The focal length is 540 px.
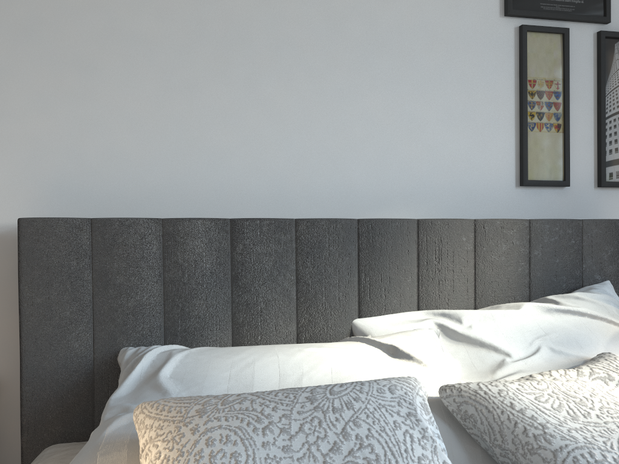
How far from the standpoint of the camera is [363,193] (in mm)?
1599

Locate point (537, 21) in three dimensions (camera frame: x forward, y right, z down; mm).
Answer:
(1701, 724, -700)

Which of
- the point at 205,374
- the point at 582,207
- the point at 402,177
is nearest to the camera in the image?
the point at 205,374

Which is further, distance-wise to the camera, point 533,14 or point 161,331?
point 533,14

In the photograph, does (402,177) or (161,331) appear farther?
(402,177)

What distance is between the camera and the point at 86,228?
1305 millimetres

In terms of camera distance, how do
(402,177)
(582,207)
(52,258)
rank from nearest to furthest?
(52,258), (402,177), (582,207)

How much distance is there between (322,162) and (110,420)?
91 cm

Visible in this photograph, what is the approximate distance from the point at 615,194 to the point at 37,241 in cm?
173

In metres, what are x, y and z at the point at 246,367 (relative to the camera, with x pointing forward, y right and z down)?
(1.16, -0.14, 0.27)

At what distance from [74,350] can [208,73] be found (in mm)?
822

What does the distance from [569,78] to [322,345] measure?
119 centimetres

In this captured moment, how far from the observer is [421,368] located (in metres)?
1.13

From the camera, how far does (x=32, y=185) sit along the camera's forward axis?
143 cm

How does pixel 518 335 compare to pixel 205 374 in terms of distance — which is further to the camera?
pixel 518 335

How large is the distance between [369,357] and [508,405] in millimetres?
344

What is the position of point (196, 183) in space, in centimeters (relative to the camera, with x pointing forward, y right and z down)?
(151, -32, -16)

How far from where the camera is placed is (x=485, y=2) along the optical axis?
167 cm

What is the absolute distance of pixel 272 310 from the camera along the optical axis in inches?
54.5

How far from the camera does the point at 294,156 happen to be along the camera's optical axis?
1.56 metres

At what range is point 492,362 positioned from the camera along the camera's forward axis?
1292 mm

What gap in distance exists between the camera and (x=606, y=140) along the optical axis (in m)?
1.74

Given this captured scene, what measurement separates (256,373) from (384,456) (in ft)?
1.40
